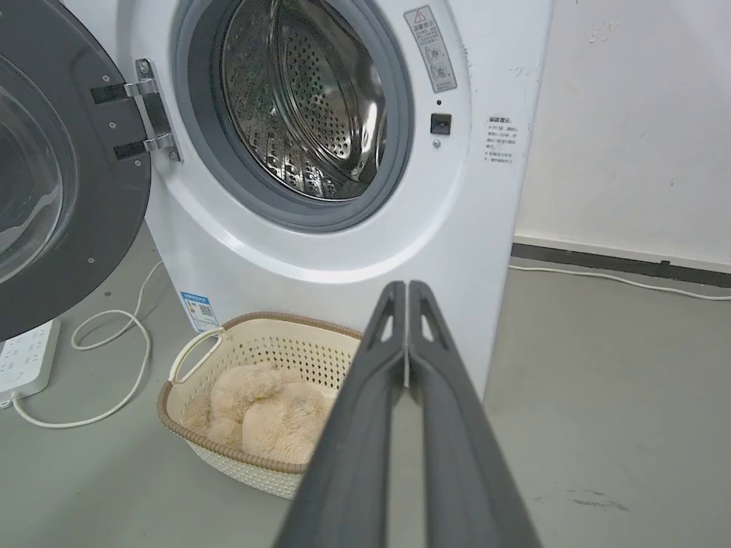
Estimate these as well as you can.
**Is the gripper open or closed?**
It looks closed.

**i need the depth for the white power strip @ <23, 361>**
about 80.7 cm

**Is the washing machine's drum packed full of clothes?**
No, the visible part of the drum looks empty.

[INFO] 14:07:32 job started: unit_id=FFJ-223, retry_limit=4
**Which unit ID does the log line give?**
FFJ-223

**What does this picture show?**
A gripper points toward a white front-loading washing machine with its door open, with a basket holding something fluffy and cream-coloured on the grey floor in front of it.

